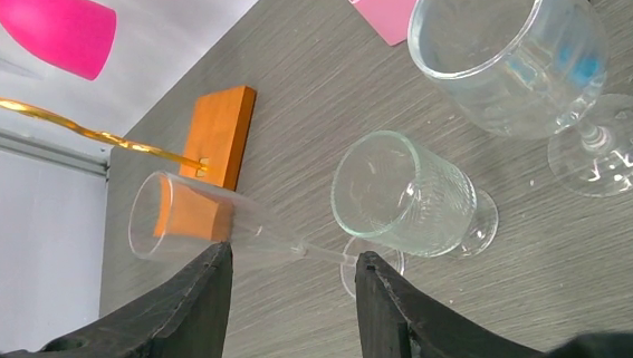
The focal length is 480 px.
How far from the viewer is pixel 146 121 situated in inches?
34.14

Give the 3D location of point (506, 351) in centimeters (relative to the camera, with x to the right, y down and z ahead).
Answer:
(2.9, 2.6, 7.3)

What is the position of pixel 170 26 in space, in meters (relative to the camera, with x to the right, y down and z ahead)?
(-0.222, -0.231, 0.735)

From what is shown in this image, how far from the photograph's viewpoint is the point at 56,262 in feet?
2.836

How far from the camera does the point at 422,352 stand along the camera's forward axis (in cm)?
7.2

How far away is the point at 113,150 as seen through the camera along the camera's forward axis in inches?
37.37

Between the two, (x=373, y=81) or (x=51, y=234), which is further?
(x=51, y=234)

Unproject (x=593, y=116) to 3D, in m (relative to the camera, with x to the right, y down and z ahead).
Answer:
(0.182, -0.041, 0.324)

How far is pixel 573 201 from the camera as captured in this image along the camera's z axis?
0.320 m

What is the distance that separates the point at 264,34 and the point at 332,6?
126 mm

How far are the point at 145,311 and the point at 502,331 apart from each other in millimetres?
296

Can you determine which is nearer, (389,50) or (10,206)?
(389,50)

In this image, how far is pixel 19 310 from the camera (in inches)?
30.90

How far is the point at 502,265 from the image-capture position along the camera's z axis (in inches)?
13.39

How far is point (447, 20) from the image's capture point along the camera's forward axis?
0.222 meters

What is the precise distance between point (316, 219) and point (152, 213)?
0.223 metres

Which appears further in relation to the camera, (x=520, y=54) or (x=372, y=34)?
(x=372, y=34)

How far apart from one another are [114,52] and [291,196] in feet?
1.450

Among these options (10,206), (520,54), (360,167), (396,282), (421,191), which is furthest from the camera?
(10,206)

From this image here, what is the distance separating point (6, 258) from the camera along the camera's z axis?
80.6 centimetres

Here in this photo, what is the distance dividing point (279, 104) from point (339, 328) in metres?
0.281

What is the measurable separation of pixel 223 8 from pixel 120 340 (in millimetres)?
706

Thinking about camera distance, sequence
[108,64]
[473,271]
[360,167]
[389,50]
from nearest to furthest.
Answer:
[360,167] < [473,271] < [389,50] < [108,64]
